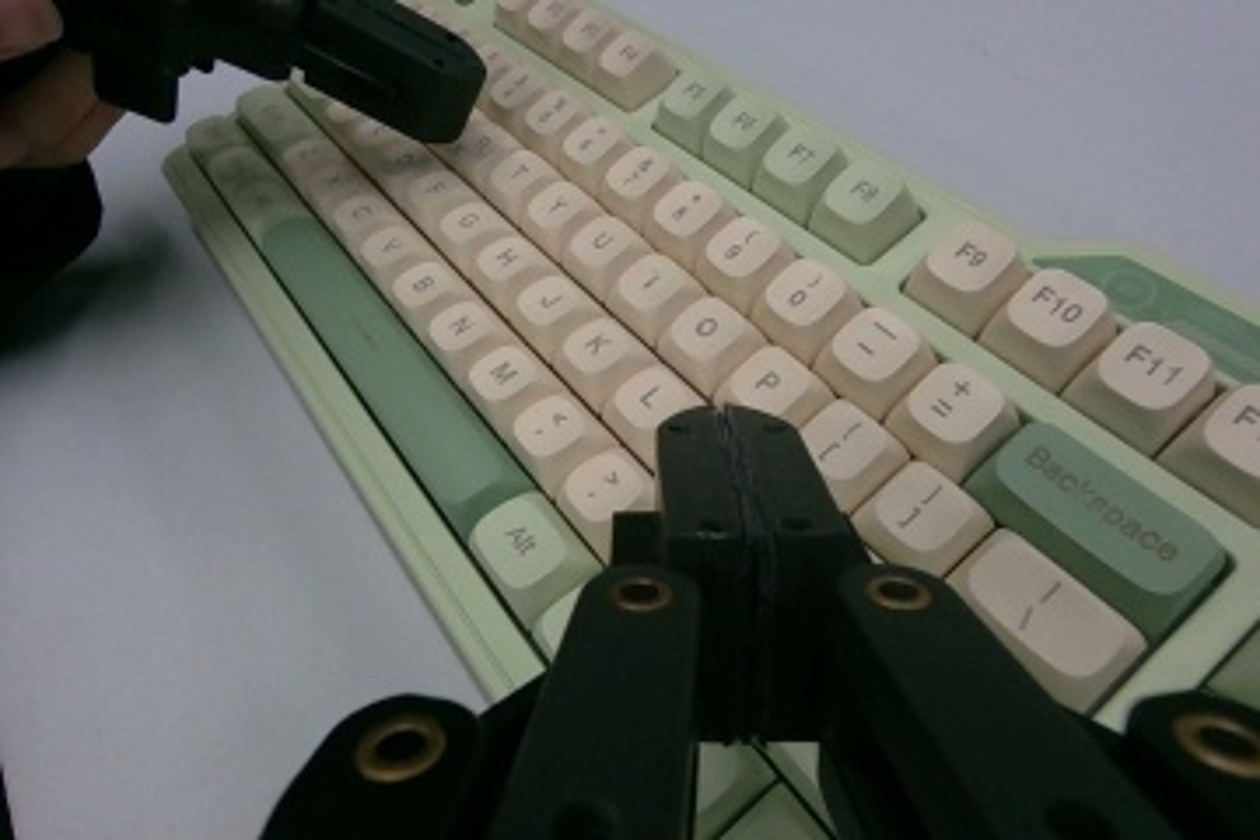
How wide must the gripper open to fit around the Backspace key (m)?
0.018 meters
Estimate the distance between the camera and the Backspace key.
a) 0.071 meters
b) 0.042 meters
c) 0.121 meters
c)
